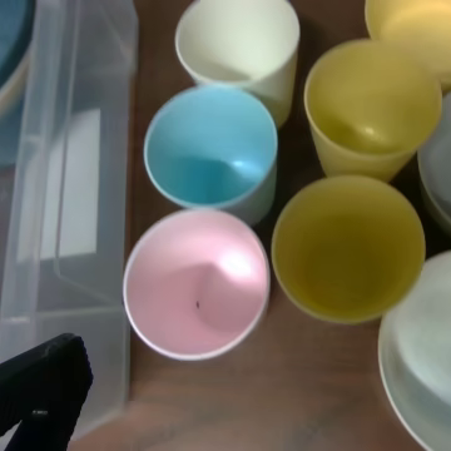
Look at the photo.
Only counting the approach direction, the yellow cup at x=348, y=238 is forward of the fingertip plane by 17.3cm.
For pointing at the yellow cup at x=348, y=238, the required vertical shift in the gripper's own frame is down.
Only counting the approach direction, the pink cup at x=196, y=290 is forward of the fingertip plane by 16.9cm.
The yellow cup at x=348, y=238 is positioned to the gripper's right.
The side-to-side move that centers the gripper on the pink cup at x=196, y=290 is 5.8cm left.
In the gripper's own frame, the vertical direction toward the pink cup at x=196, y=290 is down.
